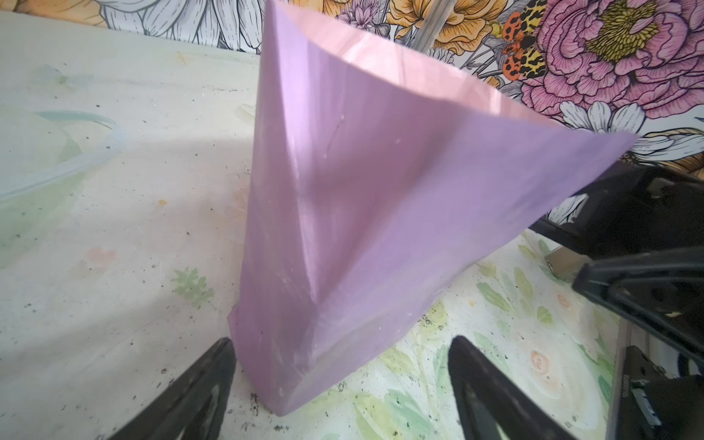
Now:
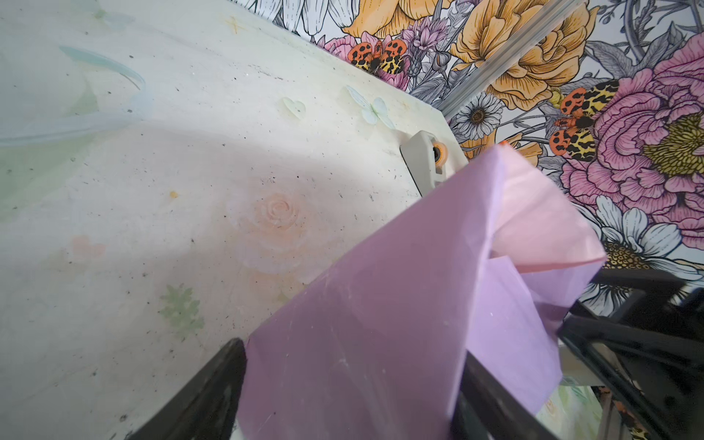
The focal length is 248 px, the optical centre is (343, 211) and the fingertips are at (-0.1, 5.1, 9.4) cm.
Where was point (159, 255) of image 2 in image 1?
[162, 249]
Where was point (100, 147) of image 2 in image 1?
[91, 180]
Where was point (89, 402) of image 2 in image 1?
[132, 364]
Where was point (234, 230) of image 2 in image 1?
[222, 217]
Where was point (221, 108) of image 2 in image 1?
[186, 127]
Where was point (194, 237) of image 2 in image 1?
[188, 230]
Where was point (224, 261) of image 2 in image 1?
[219, 243]
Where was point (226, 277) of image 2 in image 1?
[224, 255]
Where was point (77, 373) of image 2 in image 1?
[118, 345]
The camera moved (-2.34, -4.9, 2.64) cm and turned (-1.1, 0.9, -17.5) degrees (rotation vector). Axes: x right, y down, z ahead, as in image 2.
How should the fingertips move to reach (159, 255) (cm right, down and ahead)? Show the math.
In image 1: (162, 249)
Lens distortion: small
With the camera's turn undone = (162, 249) rotated by (1.1, -0.9, 17.5) degrees = (154, 187)
Disparity in y = 187 - 255 = -68 px
Pixels from centre = 187 - 211 = -24 px
Depth = (focal length · move down - pixels from centre · move ahead) / disparity = (248 · (-4.9) - (-24) · 2.64) / (-68) = (-1215.2 - (-63.36)) / (-68) = -1151.84 / (-68) = 16.9 cm
Right of the camera ≈ -12.6 cm
Down from the camera ≈ 2.8 cm
From the fingertips = (right, down, depth) - fingertips = (-12.6, 2.8, 16.9) - (-0.1, 5.1, 9.4) = (-12.5, -2.3, 7.5) cm
Between the fingers? no
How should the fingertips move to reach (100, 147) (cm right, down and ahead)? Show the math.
In image 1: (91, 180)
Lens distortion: small
With the camera's turn undone = (91, 180) rotated by (1.1, -0.9, 17.5) degrees = (104, 98)
Disparity in y = 98 - 147 = -49 px
Pixels from centre = 98 - 211 = -113 px
Depth = (focal length · move down - pixels from centre · move ahead) / disparity = (248 · (-4.9) - (-113) · 2.64) / (-49) = (-1215.2 - (-298.32)) / (-49) = -916.88 / (-49) = 18.7 cm
Right of the camera ≈ -18.4 cm
Down from the camera ≈ -4.6 cm
From the fingertips = (right, down, depth) - fingertips = (-18.4, -4.6, 18.7) - (-0.1, 5.1, 9.4) = (-18.3, -9.7, 9.3) cm
Between the fingers? no
